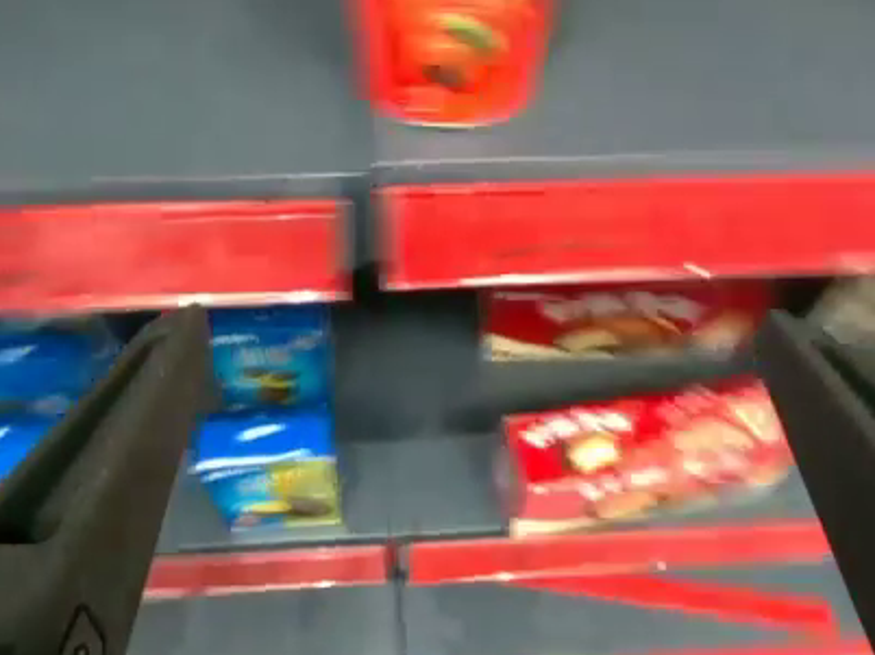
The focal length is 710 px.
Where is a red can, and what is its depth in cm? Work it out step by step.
Position in the image: (451, 40)
Opposite edges: (362, 43), (545, 43)
Span in the image = 545 - 362 = 183 px
True span ~ 6.7 cm
Distance = focal length * true span / span in the image = 710 * 6.7 / 183 = 26.0 cm
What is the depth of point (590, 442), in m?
0.549
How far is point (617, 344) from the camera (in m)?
0.711
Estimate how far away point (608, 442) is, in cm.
54.9
